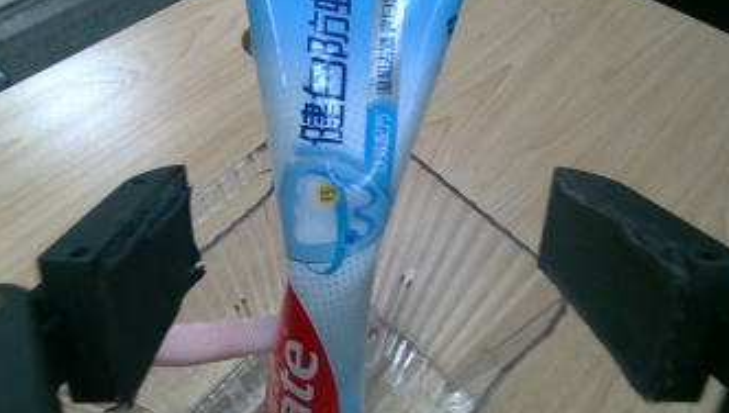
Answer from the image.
Input: how far is it the toothpaste tube @ column 341, row 159 to the point at column 77, row 293
Give it in centimetres.
Output: Approximately 6.3 cm.
Input: The point at column 77, row 293 and the toothpaste tube @ column 341, row 159: which of them is farther from the lens?
Output: The toothpaste tube @ column 341, row 159, by depth.
Input: Which is nearer to us in this shot, the point at column 405, row 341 or the point at column 124, row 315?
Output: The point at column 124, row 315, I think.
Input: Need to know the nearer one: the point at column 394, row 332 or the point at column 356, row 113.
Output: The point at column 356, row 113, I think.
Input: depth of the point at column 115, row 146
Give it in centimetres.
Output: It's roughly 27.4 cm from the lens.
Input: What's the camera's distance to the point at column 187, row 12 in centimetres?
Output: It's about 34.5 cm away.
